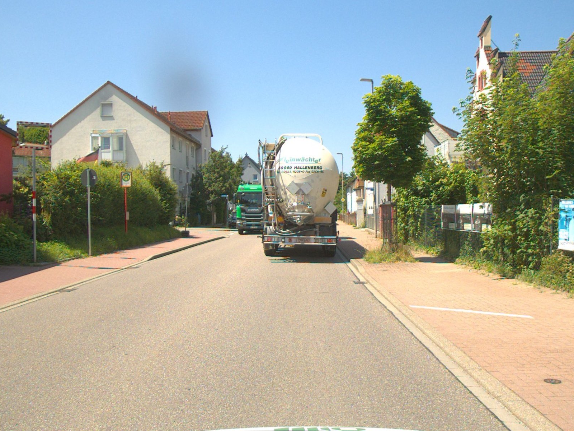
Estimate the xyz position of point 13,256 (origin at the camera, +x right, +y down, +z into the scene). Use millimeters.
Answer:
(-7650, 1091, 16223)

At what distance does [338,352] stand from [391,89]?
1150 centimetres

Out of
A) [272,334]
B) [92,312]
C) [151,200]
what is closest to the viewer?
[272,334]

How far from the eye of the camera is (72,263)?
17.4 m

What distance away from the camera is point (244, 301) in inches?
397

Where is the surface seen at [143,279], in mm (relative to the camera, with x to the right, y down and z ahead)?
(-3495, 1477, 14149)

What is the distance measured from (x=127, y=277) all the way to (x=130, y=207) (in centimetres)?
1243

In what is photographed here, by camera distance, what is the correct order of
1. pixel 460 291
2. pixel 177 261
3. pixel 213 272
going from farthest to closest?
1. pixel 177 261
2. pixel 213 272
3. pixel 460 291

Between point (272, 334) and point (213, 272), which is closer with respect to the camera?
point (272, 334)

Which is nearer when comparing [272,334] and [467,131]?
[272,334]

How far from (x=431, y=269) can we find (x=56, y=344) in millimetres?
10168

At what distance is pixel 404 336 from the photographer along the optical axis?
747 centimetres

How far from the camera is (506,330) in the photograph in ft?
24.2

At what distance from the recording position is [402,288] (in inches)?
465

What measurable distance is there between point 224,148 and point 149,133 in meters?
6.75

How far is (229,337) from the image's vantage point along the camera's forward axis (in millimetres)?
7203

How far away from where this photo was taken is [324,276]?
1443 cm

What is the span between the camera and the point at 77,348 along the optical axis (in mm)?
6707

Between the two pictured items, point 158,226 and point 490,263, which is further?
point 158,226

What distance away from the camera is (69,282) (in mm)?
13497

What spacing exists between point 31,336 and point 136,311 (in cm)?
196

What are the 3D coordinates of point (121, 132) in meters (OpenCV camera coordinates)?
(-14.46, -6.91, 50.70)

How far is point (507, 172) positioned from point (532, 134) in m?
1.11
